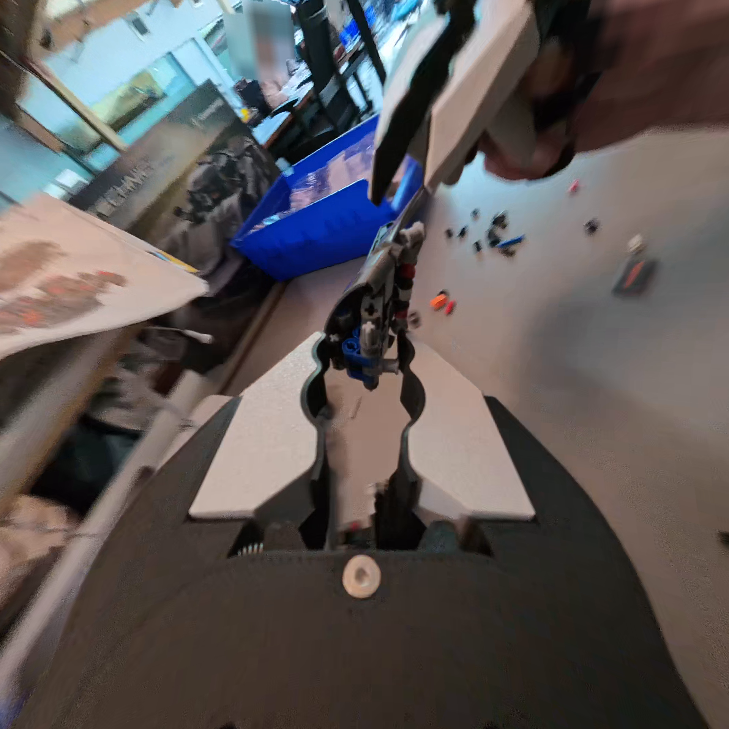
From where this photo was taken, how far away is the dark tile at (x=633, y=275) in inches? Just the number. 8.9
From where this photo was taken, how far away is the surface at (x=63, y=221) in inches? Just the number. 13.8
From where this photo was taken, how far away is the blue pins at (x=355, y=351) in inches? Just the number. 4.9
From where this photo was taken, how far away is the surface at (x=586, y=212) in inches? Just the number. 11.3
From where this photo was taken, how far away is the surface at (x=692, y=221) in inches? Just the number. 9.0
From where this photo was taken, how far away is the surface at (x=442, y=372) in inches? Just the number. 4.1
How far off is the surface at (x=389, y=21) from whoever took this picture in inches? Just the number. 169.2
